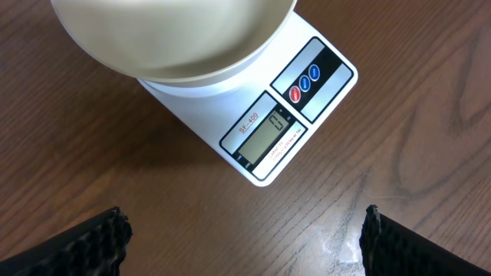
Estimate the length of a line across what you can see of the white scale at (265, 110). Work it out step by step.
True span ≈ 15.2 cm
Edge pixels: (200, 137), (304, 20)
Span in the image = √((304 − 200)² + (137 − 20)²) = 157 px
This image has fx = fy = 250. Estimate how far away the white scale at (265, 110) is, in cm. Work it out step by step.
Distance from the camera = focal length × true span / span in the image = 250 × 15.2 / 157 = 24.2 cm
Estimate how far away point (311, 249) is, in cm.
24.1
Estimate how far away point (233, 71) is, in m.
0.165
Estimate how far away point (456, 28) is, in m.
0.267
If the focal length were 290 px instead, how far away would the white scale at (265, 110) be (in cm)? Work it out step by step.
Distance from the camera = focal length × true span / span in the image = 290 × 15.2 / 157 = 28.1 cm
